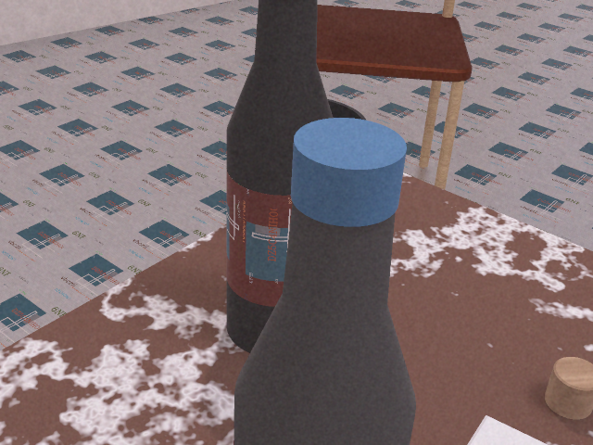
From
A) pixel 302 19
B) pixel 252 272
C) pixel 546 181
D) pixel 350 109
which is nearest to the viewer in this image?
pixel 302 19

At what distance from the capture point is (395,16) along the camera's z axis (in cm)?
206.0

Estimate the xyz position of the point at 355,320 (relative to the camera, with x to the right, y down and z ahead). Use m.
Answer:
(0.017, 0.028, 0.218)

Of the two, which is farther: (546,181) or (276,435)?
(546,181)

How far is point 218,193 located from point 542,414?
174.5 centimetres

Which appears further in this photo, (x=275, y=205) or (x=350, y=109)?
(x=350, y=109)

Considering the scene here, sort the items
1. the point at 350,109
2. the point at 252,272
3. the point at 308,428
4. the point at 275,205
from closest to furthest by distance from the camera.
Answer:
the point at 308,428, the point at 275,205, the point at 252,272, the point at 350,109

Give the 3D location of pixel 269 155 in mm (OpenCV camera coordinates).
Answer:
(-14, -34, 392)

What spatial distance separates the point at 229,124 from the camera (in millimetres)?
411

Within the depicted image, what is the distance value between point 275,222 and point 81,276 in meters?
1.467

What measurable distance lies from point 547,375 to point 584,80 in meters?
2.773

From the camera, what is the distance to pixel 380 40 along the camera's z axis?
1.895 metres

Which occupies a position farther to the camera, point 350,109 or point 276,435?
point 350,109

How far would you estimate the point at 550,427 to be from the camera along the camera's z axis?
1.414ft

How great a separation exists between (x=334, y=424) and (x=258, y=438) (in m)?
0.026

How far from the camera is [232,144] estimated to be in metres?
0.405

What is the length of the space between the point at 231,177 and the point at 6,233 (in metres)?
1.657

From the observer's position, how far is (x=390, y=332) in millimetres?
232

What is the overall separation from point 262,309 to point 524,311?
0.187 metres

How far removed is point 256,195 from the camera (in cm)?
40.7

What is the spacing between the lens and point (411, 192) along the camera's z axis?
0.642m

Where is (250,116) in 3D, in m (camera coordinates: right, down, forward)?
(-0.023, -0.054, 0.393)

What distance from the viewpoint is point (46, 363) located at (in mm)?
453
